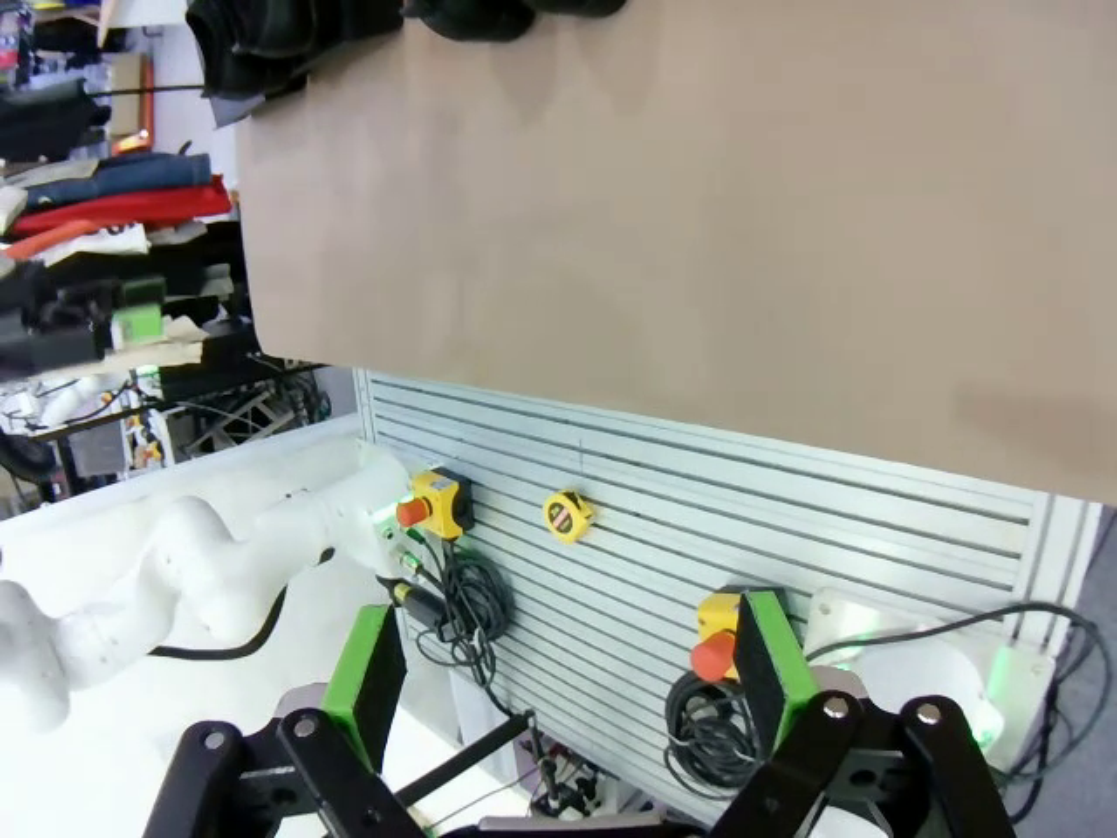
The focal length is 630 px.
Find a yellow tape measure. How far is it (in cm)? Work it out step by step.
Pixel: (568, 515)
Edge pixels: (549, 497), (583, 532)
Apparent size = sqrt((583 - 549)^2 + (532 - 497)^2) = 49 px
Real size: about 5.9 cm
Distance = focal length * real size / apparent size = 630 * 5.9 / 49 = 75.9 cm
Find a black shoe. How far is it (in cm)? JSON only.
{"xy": [494, 27], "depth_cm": 41.4}
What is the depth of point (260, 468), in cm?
192.0
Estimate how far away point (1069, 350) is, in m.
0.251
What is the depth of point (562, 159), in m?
0.454
